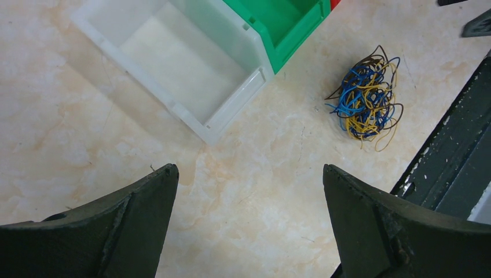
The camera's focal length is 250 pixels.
| L/R offset to the white bin at <181, 43> | left 8.9 centimetres |
| TCP to the white bin at <181, 43> along tool axis | 22.2 centimetres |
